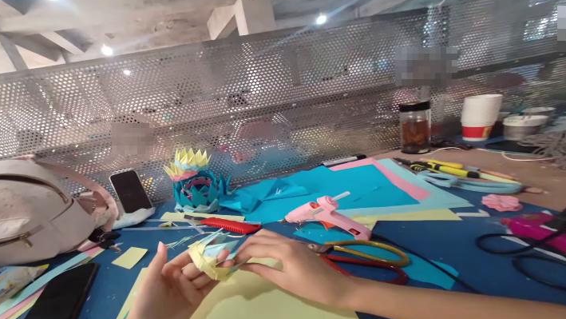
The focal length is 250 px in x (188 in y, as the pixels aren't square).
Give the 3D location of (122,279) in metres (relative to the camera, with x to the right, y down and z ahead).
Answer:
(-0.258, 0.263, 0.348)

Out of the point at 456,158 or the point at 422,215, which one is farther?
the point at 456,158

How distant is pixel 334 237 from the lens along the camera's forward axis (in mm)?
460

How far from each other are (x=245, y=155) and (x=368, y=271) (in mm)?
623

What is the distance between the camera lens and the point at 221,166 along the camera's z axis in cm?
81.7

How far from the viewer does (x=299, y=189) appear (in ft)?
2.084

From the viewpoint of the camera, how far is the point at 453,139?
97.1 centimetres

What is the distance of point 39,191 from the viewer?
1.187 ft

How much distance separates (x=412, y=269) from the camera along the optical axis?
38.9cm

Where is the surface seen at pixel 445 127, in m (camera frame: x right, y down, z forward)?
(0.525, -0.145, 1.051)

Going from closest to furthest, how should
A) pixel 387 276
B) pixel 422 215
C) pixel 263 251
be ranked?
pixel 263 251
pixel 387 276
pixel 422 215

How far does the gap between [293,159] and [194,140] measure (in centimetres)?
53.9

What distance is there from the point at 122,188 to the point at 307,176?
1.963m

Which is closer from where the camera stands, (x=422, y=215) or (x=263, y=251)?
(x=263, y=251)

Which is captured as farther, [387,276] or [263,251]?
[387,276]

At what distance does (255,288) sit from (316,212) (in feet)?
0.594

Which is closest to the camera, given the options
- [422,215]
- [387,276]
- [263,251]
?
[263,251]

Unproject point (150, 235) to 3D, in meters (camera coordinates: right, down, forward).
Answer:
(-0.279, 0.218, 0.476)

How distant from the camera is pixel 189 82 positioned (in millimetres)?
7260

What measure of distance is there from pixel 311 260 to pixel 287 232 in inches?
7.42

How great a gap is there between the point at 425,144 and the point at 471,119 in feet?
0.568

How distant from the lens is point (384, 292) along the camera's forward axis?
0.291 metres

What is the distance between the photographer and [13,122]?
1.616 m
